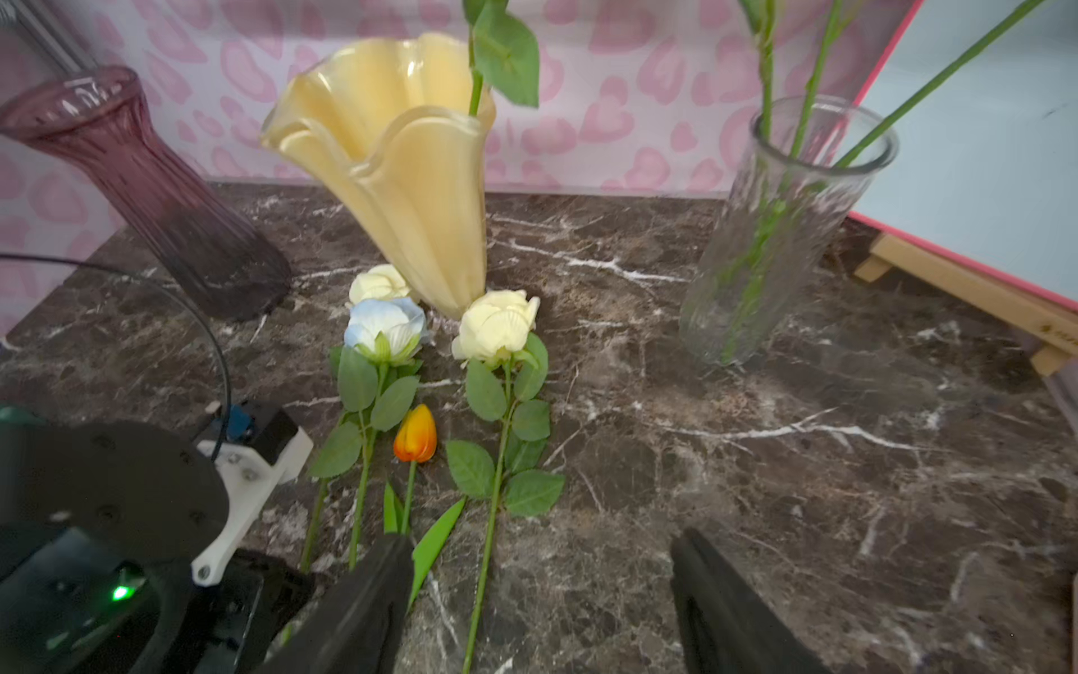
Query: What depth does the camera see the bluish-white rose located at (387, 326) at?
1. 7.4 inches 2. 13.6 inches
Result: 2
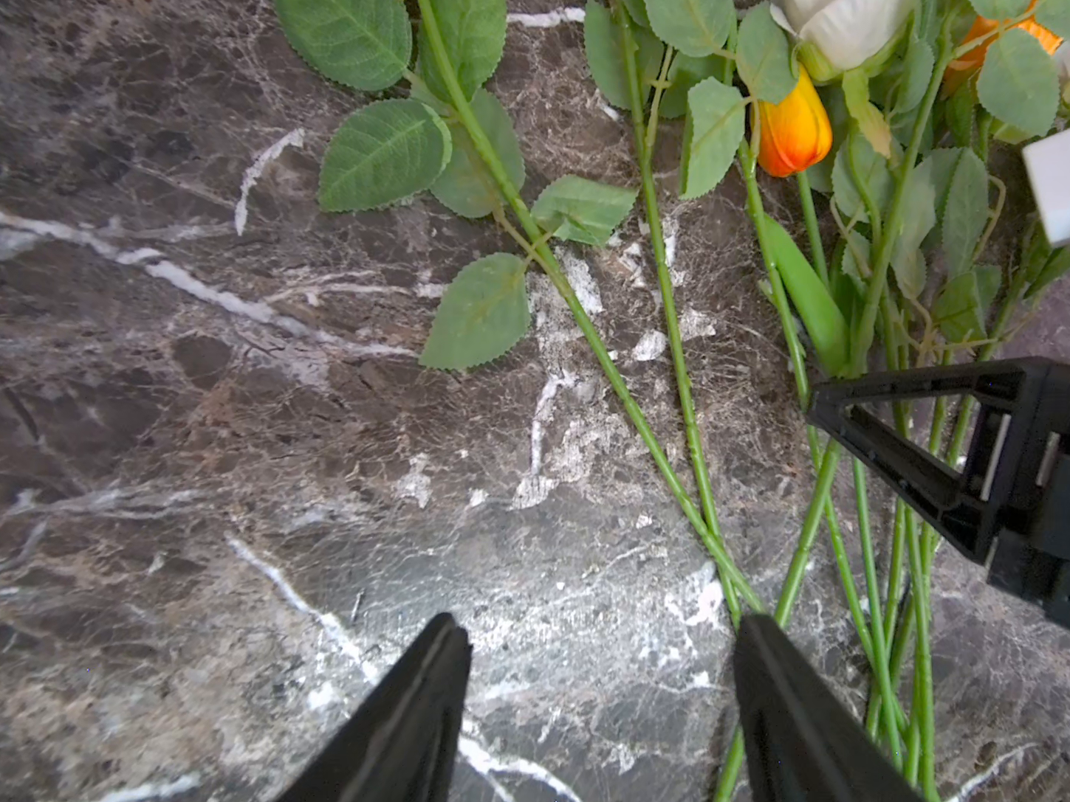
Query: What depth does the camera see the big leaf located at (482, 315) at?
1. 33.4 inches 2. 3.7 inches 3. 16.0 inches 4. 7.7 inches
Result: 4
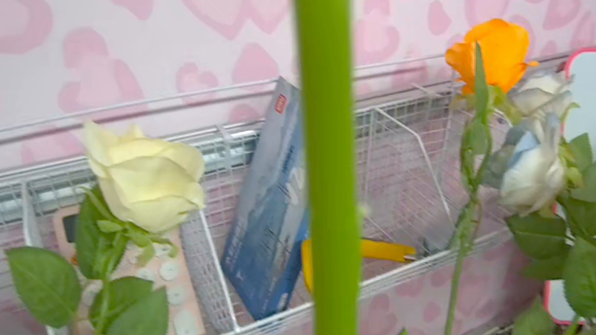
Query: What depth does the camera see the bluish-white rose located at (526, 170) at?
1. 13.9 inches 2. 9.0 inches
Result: 1
